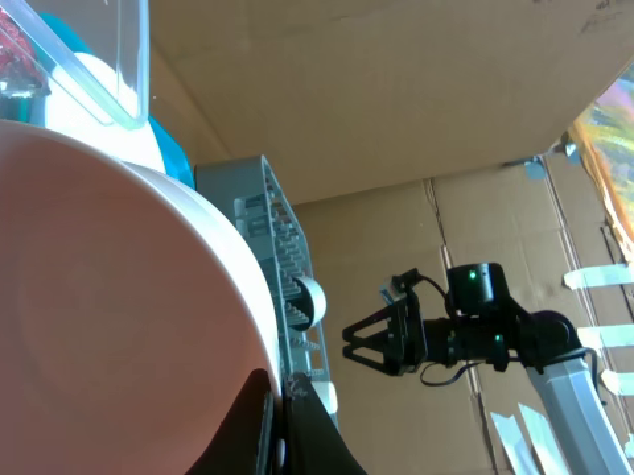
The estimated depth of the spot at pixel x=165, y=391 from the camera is 122mm.
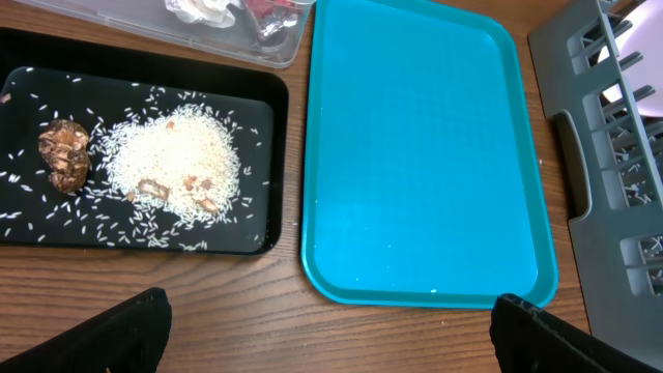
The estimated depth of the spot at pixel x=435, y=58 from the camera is 462mm.
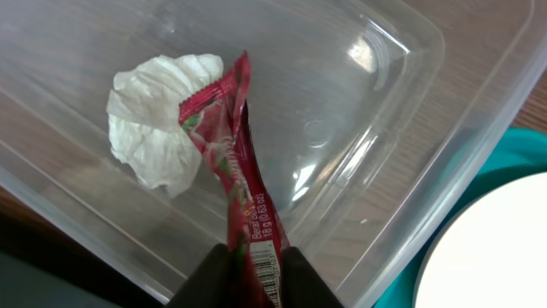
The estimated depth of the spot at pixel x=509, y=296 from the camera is 218mm.
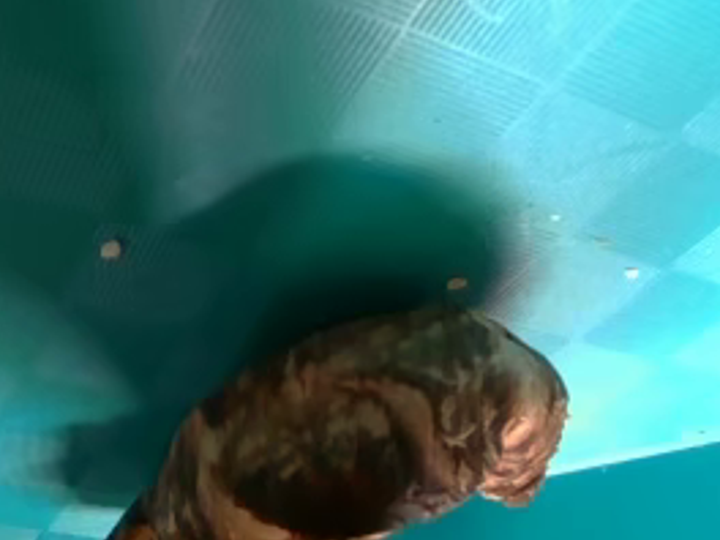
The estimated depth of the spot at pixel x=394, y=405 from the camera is 75mm.
